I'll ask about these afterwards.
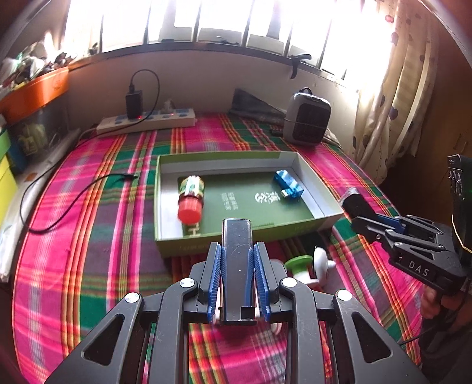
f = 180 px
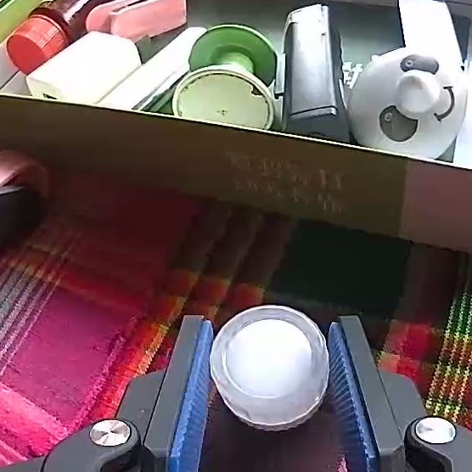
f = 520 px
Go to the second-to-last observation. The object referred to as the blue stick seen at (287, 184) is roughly 0.055 meters long.
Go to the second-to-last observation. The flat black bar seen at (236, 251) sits 0.117 meters from the camera.
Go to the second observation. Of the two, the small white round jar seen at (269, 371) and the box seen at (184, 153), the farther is the box.
